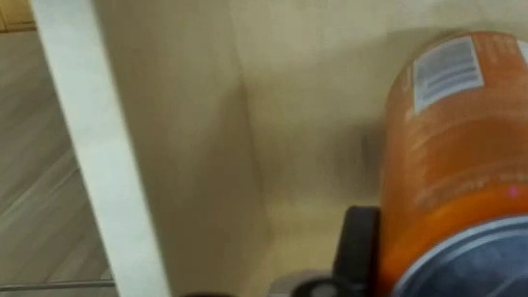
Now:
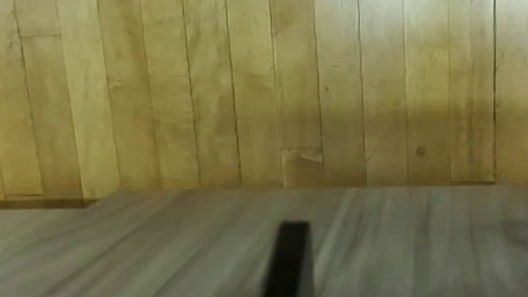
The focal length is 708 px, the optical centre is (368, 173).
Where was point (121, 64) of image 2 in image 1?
out of view
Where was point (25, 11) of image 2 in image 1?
out of view
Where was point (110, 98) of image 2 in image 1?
out of view
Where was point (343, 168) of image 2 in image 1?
out of view
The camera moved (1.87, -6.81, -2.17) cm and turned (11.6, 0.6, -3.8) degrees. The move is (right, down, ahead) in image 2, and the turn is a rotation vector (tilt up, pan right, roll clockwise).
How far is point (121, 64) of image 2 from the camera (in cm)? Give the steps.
Match in image 1: out of view, so can't triangulate
Depth: about 93.5 cm
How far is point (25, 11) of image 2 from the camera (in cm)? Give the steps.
Match in image 1: out of view, so can't triangulate
Depth: about 93.0 cm
